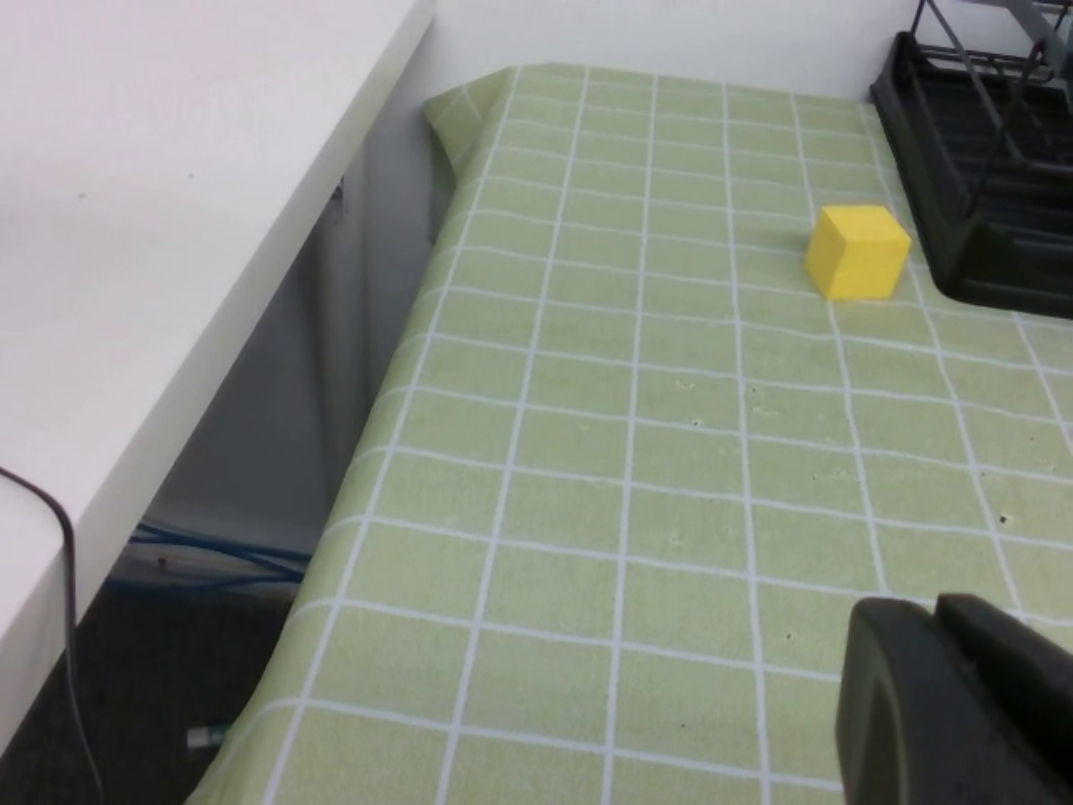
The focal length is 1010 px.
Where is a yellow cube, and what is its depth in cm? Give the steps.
Pixel: (859, 252)
Edge pixels: (807, 253), (909, 253)
Span in the image = 909 - 807 = 102 px
Actual span ≈ 5.3 cm
Depth = focal length * actual span / span in the image = 1010 * 5.3 / 102 = 52.5 cm
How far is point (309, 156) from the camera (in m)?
0.55
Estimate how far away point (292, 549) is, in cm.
133.9
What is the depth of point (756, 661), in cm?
35.4
